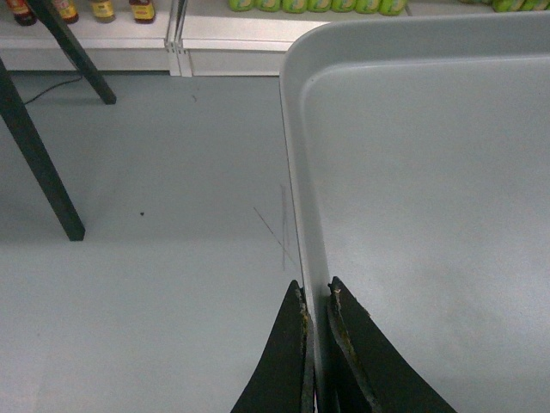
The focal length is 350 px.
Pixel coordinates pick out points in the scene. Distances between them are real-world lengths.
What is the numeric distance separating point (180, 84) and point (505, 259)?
4.693ft

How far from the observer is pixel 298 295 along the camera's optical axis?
0.085 meters

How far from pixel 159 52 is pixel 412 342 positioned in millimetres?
1420

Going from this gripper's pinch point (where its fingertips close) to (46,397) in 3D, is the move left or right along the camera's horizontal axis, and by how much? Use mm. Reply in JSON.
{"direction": "left", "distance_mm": 549}

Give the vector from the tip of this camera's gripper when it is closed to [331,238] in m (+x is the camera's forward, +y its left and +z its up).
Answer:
(0.014, -0.008, 0.014)

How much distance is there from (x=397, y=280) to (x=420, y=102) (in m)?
0.079

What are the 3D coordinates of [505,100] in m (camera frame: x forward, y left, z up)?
(0.143, -0.095, 0.047)

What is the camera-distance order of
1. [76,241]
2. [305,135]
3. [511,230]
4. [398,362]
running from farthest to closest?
[76,241] > [305,135] > [511,230] > [398,362]

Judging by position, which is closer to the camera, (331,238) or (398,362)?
(398,362)

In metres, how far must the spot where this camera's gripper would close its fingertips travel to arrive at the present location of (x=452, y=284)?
0.046

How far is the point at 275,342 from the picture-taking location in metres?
0.073

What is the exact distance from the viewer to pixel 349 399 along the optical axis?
7.6 cm

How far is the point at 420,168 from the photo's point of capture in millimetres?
129

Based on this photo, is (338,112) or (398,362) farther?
(338,112)

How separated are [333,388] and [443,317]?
0.042 m

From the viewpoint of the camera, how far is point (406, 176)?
0.417 feet

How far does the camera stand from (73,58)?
104.0cm

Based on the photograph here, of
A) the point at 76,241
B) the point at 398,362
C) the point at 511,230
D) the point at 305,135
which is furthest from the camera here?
the point at 76,241

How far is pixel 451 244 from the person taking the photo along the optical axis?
0.113 m

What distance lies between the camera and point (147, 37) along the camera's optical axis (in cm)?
121.9

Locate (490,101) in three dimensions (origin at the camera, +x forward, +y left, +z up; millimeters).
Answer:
(143, -88, 47)

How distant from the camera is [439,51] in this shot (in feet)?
0.493

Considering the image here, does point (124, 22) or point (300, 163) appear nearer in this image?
point (300, 163)

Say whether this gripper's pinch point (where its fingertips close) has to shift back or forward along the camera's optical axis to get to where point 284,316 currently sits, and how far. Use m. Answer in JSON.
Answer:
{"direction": "back", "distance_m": 0.021}

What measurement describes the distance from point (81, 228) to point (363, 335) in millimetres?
1090

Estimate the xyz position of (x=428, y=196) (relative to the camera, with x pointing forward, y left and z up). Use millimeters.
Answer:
(123, -53, 6)

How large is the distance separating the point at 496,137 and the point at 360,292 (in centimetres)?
8.6
